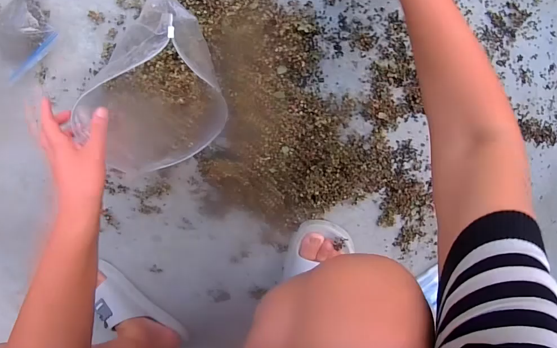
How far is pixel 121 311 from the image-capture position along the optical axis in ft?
1.98

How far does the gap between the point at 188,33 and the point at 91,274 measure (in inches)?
12.28

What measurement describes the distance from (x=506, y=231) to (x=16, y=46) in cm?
68.3

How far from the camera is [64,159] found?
334 millimetres

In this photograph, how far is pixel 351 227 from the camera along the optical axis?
1.940 feet

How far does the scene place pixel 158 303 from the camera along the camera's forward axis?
2.122ft

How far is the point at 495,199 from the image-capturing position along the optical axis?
26.1 cm

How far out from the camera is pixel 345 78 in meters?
0.50

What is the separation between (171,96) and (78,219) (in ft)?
0.64

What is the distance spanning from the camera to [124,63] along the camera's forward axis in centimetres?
39.1

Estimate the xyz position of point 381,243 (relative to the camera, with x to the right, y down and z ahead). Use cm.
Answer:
(18.9, 12.9, 60.7)

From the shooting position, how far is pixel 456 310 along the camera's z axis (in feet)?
0.66

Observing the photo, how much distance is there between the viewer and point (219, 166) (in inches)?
21.32

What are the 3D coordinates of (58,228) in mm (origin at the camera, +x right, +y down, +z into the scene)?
(-227, 64, 309)

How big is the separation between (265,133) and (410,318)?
352mm

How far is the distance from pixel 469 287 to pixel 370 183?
1.182ft

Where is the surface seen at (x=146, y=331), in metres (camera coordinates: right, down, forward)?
(-0.240, 0.313, 0.586)

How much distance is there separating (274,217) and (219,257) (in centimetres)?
14.3
